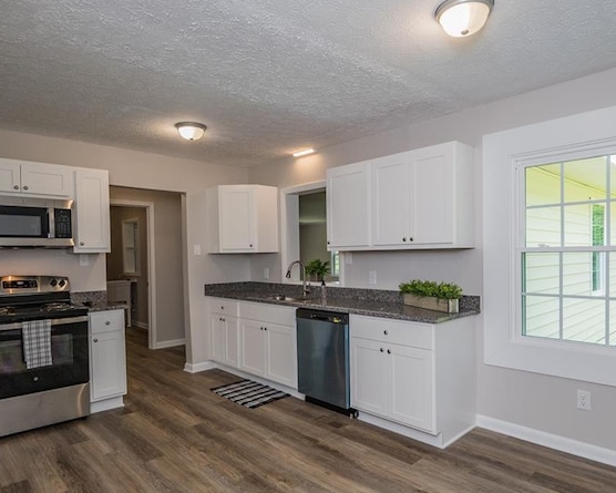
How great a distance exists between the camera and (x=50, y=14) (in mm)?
1866

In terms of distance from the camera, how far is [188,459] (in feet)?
8.60

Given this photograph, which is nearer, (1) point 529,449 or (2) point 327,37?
(2) point 327,37

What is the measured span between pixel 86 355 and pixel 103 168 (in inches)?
72.1

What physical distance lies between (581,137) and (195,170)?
3.71 m

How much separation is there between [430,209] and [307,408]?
1956 millimetres

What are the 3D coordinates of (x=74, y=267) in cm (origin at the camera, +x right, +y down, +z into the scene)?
(-221, 20, 379)

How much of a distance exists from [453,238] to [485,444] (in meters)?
1.45

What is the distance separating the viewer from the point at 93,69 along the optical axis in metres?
2.40

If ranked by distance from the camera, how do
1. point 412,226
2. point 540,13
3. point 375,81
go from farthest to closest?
point 412,226
point 375,81
point 540,13

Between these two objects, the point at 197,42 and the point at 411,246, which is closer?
the point at 197,42

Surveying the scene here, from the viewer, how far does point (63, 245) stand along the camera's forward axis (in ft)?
11.3

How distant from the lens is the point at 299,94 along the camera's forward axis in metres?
2.89

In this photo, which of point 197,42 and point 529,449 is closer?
point 197,42

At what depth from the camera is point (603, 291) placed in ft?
8.77

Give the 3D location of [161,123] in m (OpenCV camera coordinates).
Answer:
(-1.23, -1.02, 3.40)

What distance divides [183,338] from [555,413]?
4939mm

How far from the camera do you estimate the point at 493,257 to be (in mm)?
3078

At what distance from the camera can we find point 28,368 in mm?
2984

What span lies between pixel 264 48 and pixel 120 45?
2.47ft

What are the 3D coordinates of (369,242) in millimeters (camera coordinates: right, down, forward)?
(518, -35, 3495)

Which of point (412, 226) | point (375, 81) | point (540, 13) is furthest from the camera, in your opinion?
point (412, 226)

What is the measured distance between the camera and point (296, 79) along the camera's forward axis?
8.64ft
